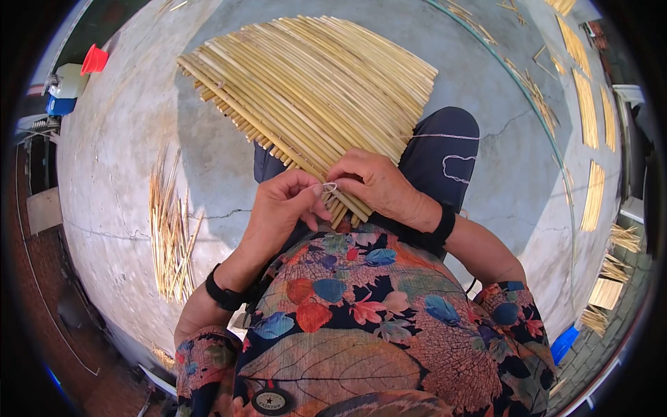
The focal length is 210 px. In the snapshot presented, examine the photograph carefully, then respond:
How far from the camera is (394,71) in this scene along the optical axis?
1.527 ft

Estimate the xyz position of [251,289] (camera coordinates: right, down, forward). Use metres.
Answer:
(-0.115, 0.115, 0.267)

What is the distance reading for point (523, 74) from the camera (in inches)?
21.39

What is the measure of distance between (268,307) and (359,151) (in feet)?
0.72

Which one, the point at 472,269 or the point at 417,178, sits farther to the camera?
the point at 417,178

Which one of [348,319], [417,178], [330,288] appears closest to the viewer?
[348,319]

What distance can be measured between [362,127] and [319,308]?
0.30 m

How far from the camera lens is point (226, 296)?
0.758ft

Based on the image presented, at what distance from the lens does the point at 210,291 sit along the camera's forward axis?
227 millimetres

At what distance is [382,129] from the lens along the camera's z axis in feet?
1.24

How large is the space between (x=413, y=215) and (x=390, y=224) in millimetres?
93

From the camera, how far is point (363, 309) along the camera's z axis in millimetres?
190

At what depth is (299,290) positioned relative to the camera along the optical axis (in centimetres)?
21.0

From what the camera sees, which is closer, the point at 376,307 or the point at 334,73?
the point at 376,307

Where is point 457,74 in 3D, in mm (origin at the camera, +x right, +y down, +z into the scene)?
(479, -511, 608)

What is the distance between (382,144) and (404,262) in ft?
0.71

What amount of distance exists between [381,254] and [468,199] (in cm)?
66.3

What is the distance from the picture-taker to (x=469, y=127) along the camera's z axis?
29.1cm

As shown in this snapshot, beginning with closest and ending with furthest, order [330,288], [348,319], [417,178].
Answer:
[348,319], [330,288], [417,178]

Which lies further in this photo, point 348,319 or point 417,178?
point 417,178

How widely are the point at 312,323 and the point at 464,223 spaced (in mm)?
228

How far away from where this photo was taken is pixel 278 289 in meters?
0.22

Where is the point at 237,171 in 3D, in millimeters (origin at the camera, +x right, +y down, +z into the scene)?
(-385, -141, 780)
